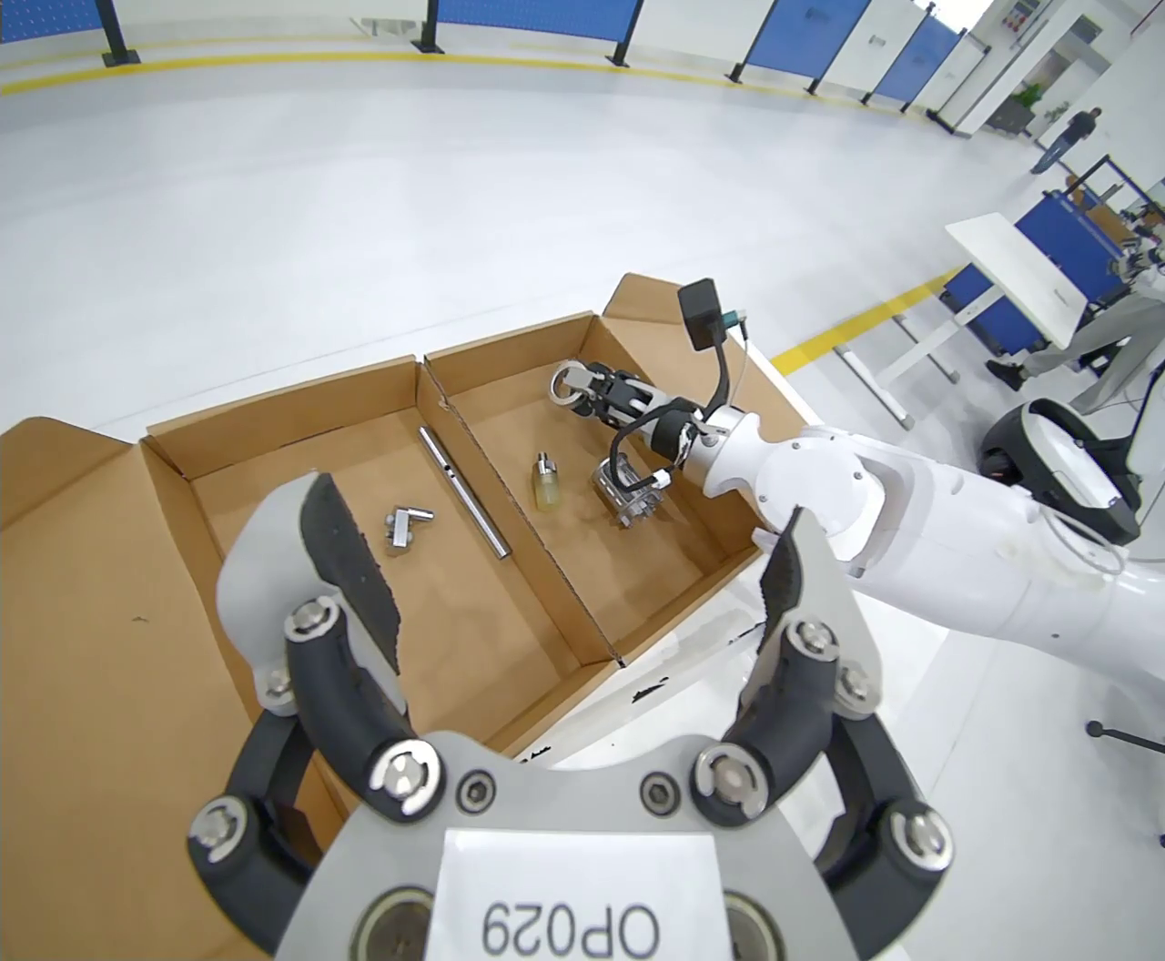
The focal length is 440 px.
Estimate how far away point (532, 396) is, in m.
0.49
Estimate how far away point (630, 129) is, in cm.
236.3
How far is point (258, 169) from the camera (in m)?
1.42
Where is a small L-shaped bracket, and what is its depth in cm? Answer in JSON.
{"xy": [406, 526], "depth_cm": 36.3}
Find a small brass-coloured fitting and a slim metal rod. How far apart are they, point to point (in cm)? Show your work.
Small brass-coloured fitting: pixel (546, 482), depth: about 42.8 cm
Slim metal rod: pixel (464, 492), depth: about 40.6 cm
Difference across the image: about 7.6 cm
Depth difference = 42.8 - 40.6 = 2.2 cm
Total distance = sqrt(difference across the image^2 + depth difference^2) = sqrt(7.6^2 + 2.2^2) = 7.9 cm
